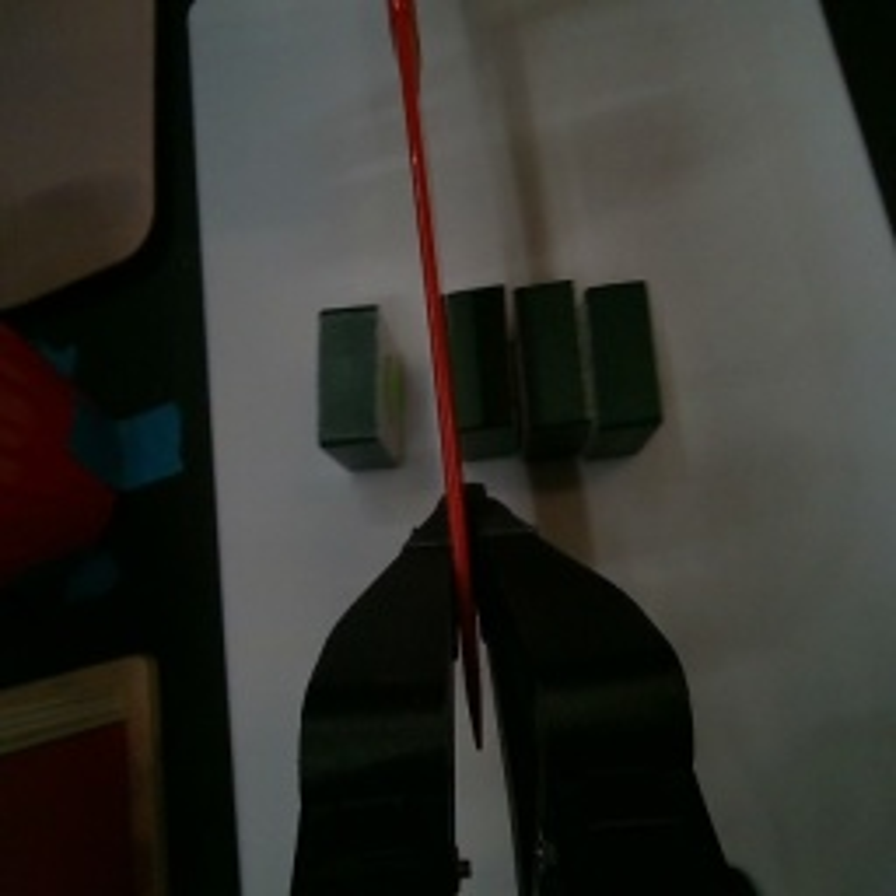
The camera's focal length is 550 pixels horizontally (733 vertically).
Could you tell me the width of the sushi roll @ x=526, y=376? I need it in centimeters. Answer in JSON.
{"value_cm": 1.9}

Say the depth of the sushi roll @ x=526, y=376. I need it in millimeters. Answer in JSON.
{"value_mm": 167}

